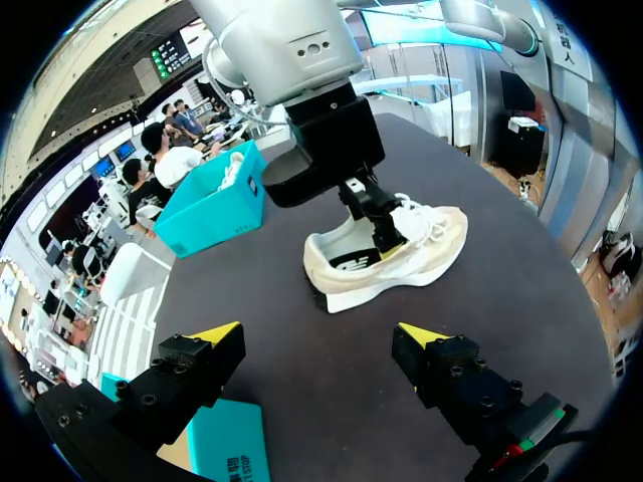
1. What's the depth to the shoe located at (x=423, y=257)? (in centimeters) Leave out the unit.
27.7
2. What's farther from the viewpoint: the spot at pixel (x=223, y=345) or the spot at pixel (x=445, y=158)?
spot at pixel (x=445, y=158)
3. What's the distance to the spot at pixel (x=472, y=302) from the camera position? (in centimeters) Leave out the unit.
25.6
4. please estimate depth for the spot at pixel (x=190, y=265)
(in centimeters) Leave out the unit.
52.1
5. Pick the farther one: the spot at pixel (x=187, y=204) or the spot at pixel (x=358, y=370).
spot at pixel (x=187, y=204)
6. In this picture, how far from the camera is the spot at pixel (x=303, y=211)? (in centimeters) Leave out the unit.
52.0
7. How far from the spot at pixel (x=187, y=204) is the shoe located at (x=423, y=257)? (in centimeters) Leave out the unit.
75.1
